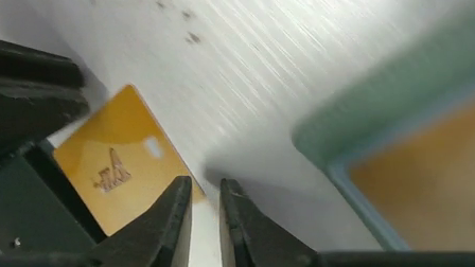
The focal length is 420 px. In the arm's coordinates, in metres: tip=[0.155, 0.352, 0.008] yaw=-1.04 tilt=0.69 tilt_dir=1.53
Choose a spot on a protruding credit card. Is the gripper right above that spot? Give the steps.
Protruding credit card: at (120, 161)
Spot straight below the gripper: (217, 176)
Gap right in the picture ≈ -0.053 m
Gap up in the picture ≈ -0.014 m (measured parallel to the ground, though from here the point appears above the landing spot)
Picture right, in the arm's axes = (cos(yaw), sin(yaw)) = (cos(-1.04), sin(-1.04)) = (0.506, -0.862)
Picture up, in the arm's axes = (-sin(yaw), cos(yaw)) = (0.862, 0.506)
Move = gap right × picture right + gap up × picture up = -0.053 × (0.506, -0.862) + (-0.014) × (0.862, 0.506) = (-0.039, 0.039) m
Goal = tip + move = (0.155, 0.352) + (-0.039, 0.039) = (0.116, 0.391) m
Distance to move = √((-0.039)² + 0.039²) = 0.055 m
Lined up (within 0.02 m)? 0.055 ≥ 0.02, so no
